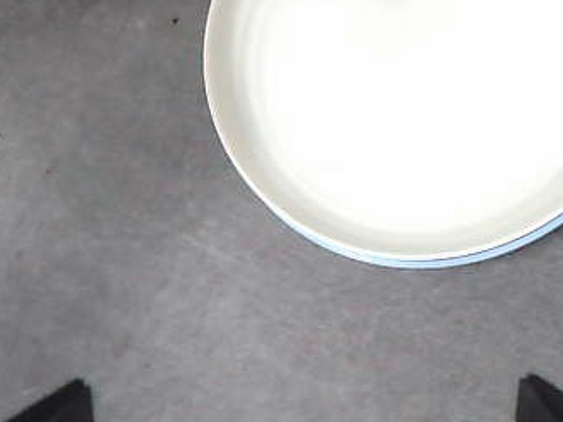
Estimate depth: the spot at 494,177. Measure in millimeters.

351

Using depth, how far is the spot at 403,218 from the spot at 407,417 in millimeters?

90

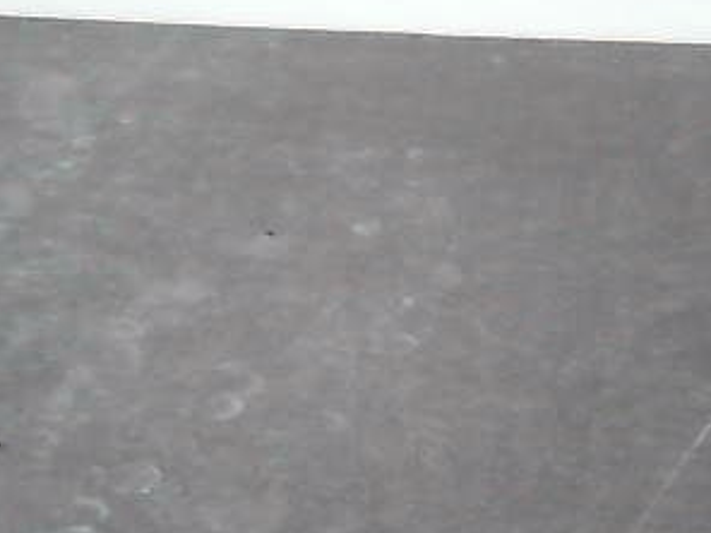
Estimate depth: the spot at 517,243. Measure in millimeters.

465

Using depth, how far is the spot at 46,130 from the spot at 303,87 in millimeters?

148

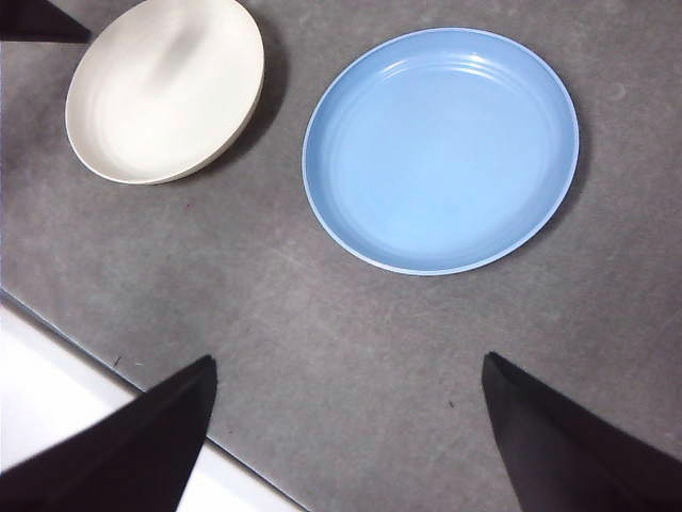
Estimate depth: the spot at 577,338. Measure in millimeters.

318

Using depth, how far is the spot at 120,276 from the spot at 615,209 in millimeters?

394

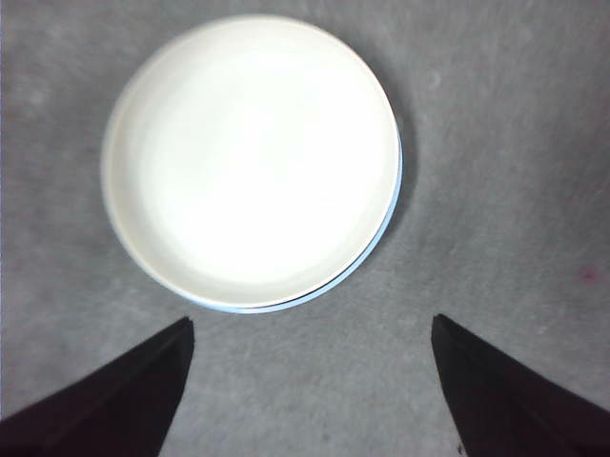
Estimate depth: the spot at 90,198. Measure in millimeters.

345

Using depth, how far is the spot at 180,178 from the spot at 151,251 in millimeters?

61

